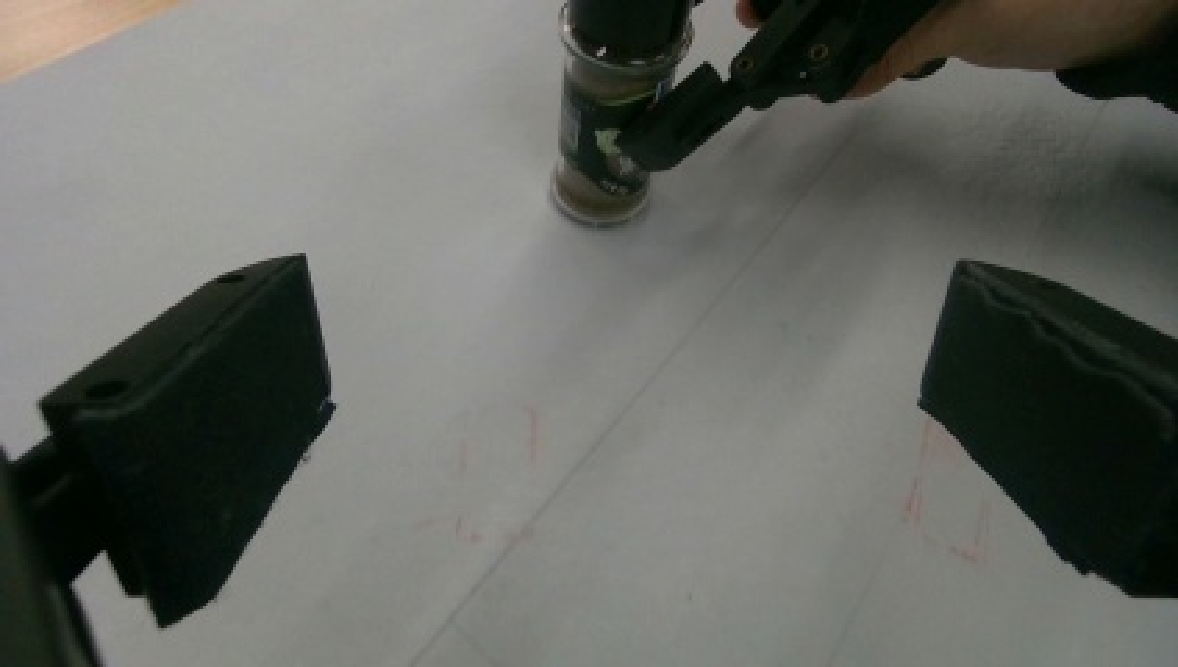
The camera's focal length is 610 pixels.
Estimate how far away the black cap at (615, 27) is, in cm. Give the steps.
Actual size: about 3.3 cm
Edges: (573, 27), (684, 27)
Size in the image = 684 - 573 = 111 px
Distance from the camera = focal length * actual size / size in the image = 610 * 3.3 / 111 = 18.1 cm
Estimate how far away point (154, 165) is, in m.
0.24
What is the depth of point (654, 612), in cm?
17.5
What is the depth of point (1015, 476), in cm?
7.5
